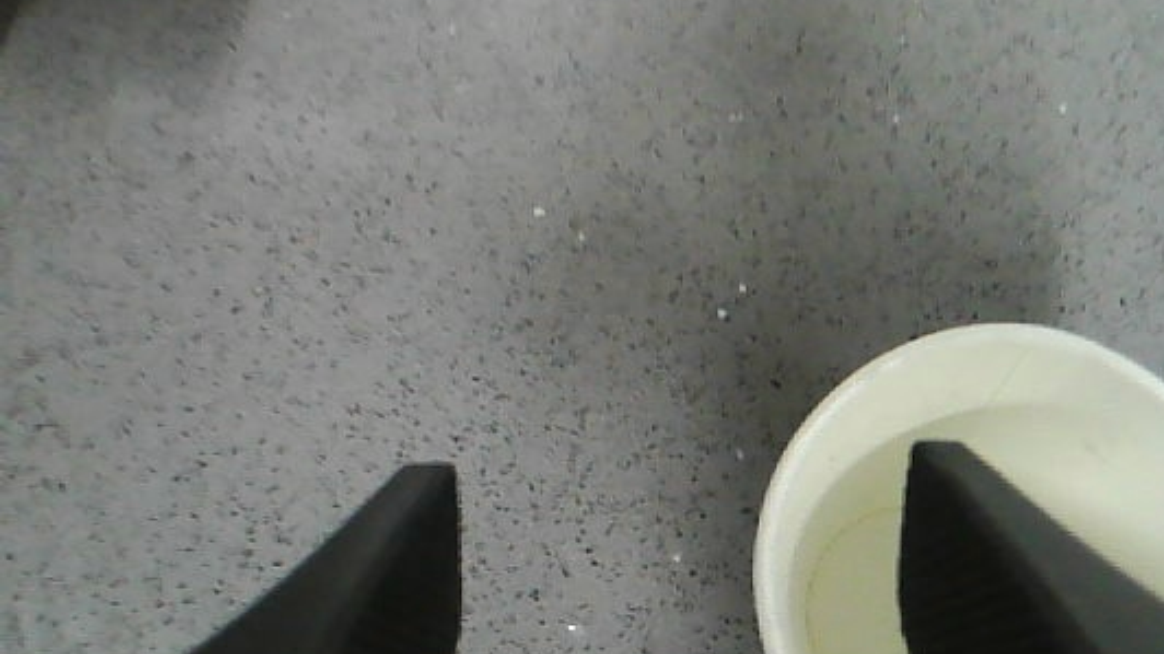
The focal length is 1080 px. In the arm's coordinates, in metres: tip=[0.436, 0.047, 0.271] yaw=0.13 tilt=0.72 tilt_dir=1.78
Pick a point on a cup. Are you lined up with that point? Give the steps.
Cup: at (1081, 427)
Spot straight below the gripper: (710, 590)
Gap right in the picture ≈ 0.074 m
Gap up in the picture ≈ 0.027 m
Picture right, in the arm's axes = (cos(yaw), sin(yaw)) = (cos(0.13), sin(0.13)) = (0.992, 0.130)
Picture up, in the arm's axes = (-sin(yaw), cos(yaw)) = (-0.130, 0.992)
Move = gap right × picture right + gap up × picture up = 0.074 × (0.992, 0.130) + 0.027 × (-0.130, 0.992) = (0.070, 0.036) m
Goal = tip + move = (0.436, 0.047) + (0.070, 0.036) = (0.506, 0.083) m
Distance to move = √(0.070² + 0.036²) = 0.079 m
Lined up (within 0.02 m)? 0.079 ≥ 0.02, so no
